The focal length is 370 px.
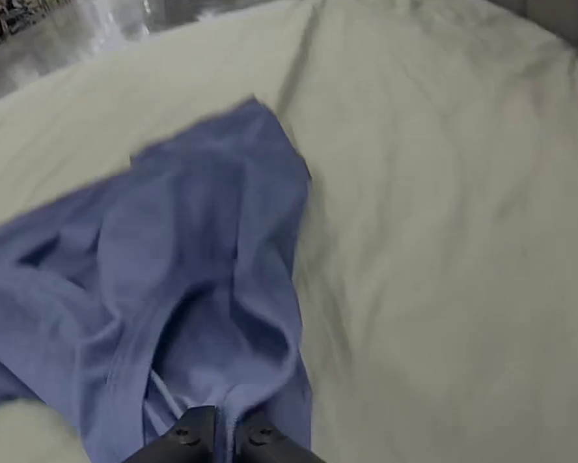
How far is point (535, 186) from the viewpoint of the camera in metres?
0.308

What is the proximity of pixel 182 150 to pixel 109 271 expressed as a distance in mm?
162

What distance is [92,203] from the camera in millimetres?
337

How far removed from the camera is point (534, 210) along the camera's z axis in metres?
0.291

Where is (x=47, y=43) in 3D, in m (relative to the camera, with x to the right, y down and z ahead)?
(-2.567, -2.184, 3.199)

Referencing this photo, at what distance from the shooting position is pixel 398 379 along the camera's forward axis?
0.214 metres

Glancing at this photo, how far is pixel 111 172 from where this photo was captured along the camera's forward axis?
15.33 inches

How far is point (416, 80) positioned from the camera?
45.1 cm

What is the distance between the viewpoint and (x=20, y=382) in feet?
0.695

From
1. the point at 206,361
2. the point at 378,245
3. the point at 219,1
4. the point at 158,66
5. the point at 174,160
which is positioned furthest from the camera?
the point at 219,1

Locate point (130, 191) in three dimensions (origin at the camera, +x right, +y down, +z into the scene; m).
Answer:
(-0.142, -0.038, 0.312)

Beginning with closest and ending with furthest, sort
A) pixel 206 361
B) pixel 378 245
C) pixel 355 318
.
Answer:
pixel 206 361 < pixel 355 318 < pixel 378 245

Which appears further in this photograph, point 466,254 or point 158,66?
point 158,66

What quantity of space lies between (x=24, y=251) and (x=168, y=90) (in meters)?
0.338

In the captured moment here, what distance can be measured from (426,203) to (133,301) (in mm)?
245

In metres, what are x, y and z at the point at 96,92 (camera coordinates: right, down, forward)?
(-0.333, -0.257, 0.573)

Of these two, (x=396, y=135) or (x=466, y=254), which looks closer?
(x=466, y=254)

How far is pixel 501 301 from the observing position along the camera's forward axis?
240 mm

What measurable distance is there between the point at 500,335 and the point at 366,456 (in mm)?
121

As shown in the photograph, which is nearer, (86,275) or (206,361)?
(206,361)

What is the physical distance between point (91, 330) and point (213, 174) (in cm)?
16.5

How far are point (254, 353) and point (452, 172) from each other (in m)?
0.246

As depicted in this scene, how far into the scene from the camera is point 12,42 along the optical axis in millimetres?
4018
